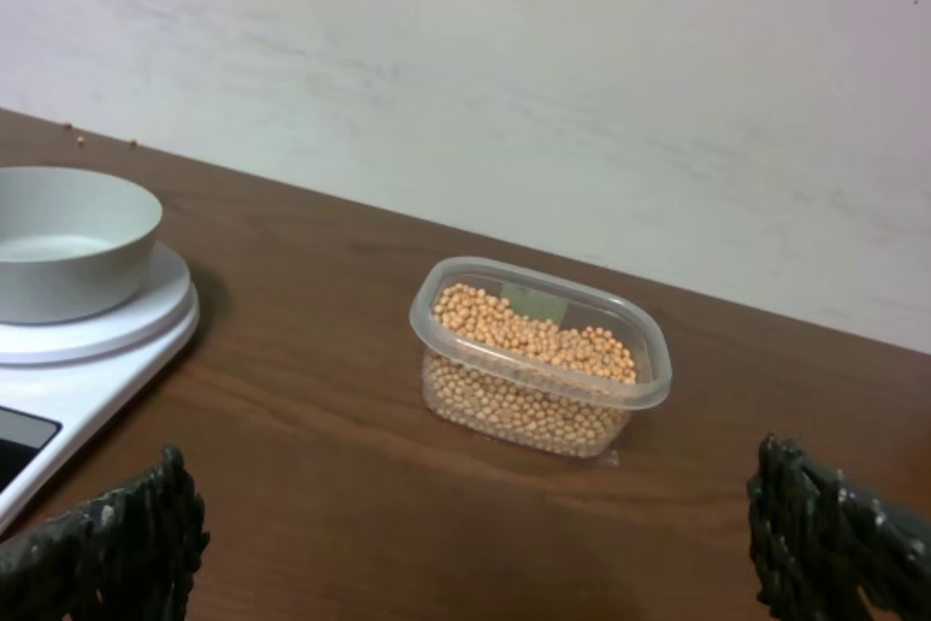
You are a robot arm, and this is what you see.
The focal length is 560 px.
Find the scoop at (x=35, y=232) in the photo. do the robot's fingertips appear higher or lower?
Lower
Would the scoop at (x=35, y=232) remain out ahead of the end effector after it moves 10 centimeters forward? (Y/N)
Y
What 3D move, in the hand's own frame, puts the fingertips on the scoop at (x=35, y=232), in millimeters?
Left: 268 millimeters; down: 29 millimeters; forward: 258 millimeters
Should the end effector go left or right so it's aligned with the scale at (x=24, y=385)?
Left
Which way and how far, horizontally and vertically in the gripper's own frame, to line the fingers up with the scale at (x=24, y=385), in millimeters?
Left: 219 millimeters; down: 78 millimeters
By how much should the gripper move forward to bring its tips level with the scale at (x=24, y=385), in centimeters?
16.0 centimeters
